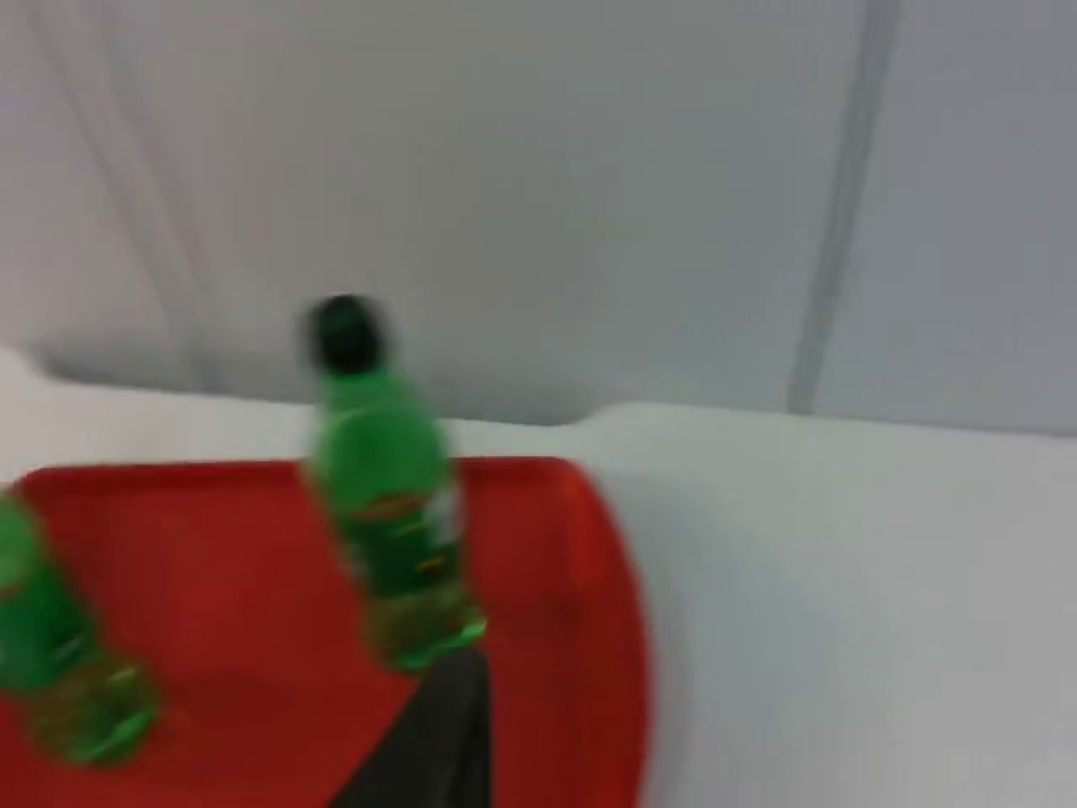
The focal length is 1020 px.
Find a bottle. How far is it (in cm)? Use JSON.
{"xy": [382, 480], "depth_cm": 41.0}
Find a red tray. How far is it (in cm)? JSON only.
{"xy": [199, 563], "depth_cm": 59.6}
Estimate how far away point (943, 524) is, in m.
0.595
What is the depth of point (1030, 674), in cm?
53.3
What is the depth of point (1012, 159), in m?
0.468
